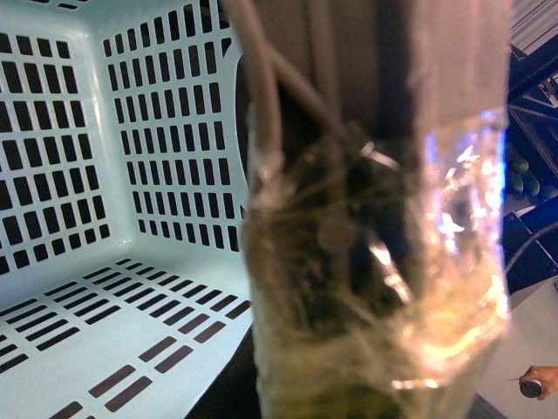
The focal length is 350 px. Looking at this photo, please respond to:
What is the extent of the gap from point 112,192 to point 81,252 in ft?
0.198

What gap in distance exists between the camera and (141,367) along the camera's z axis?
203 mm

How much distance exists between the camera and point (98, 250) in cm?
31.8

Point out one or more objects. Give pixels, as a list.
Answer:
- taped handles [376, 262]

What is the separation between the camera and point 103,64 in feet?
0.958

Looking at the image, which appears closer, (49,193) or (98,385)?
(98,385)

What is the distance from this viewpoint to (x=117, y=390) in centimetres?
18.8

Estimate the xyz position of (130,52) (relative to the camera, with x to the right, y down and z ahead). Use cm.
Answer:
(-12.0, -13.1, 28.0)

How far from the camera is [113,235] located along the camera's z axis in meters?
0.329

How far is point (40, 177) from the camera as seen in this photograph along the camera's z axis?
10.71 inches

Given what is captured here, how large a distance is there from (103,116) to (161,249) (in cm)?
12.9

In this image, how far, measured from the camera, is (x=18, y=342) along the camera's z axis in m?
0.228

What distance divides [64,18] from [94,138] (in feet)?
0.305

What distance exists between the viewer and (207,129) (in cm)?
27.1

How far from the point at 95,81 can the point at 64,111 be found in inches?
1.47

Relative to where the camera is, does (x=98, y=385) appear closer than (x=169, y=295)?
Yes

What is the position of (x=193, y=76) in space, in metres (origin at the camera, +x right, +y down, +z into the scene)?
(-0.065, -0.105, 0.264)
